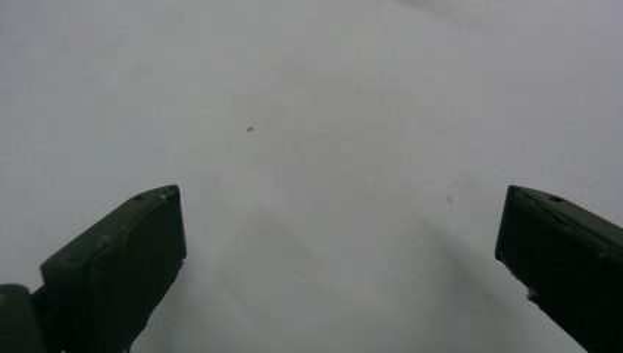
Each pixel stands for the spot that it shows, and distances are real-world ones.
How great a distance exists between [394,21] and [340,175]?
0.298 feet

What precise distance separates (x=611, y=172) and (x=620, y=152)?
12 millimetres

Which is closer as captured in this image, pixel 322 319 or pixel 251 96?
pixel 322 319

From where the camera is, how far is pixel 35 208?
11.7cm

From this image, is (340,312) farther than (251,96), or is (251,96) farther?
(251,96)

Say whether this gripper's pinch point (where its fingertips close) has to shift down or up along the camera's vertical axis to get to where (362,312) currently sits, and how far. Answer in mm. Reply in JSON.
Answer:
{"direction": "down", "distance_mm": 37}

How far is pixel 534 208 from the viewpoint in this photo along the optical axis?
7.2cm

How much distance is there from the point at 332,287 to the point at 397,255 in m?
0.025

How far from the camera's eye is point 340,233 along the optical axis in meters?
0.113

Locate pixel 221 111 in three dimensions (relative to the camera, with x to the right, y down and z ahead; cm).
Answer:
(-3.8, -2.8, 13.5)

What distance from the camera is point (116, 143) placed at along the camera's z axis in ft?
0.422

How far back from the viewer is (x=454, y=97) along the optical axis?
138 mm

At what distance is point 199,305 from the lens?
4.02 inches

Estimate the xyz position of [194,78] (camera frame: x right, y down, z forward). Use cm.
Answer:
(-5.2, -4.4, 14.3)

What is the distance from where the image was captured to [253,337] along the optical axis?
98 mm

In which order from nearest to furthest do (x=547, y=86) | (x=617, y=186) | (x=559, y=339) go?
(x=559, y=339)
(x=617, y=186)
(x=547, y=86)

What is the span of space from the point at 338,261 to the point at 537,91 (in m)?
0.116

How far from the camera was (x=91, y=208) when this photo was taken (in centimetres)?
11.7

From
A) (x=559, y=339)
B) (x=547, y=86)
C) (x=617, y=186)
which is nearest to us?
(x=559, y=339)

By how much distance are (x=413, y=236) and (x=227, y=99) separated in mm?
94

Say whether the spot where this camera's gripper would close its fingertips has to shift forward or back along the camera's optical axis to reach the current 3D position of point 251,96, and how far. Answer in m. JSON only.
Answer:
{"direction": "forward", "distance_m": 0.026}

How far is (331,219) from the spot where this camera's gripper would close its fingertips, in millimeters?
10

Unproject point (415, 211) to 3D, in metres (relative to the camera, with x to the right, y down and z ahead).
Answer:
(0.038, 0.013, 0.116)

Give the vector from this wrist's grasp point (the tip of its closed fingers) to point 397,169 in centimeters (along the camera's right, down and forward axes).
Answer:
(2.5, -0.9, 1.1)

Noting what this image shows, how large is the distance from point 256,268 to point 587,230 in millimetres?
88

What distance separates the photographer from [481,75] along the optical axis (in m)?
0.143
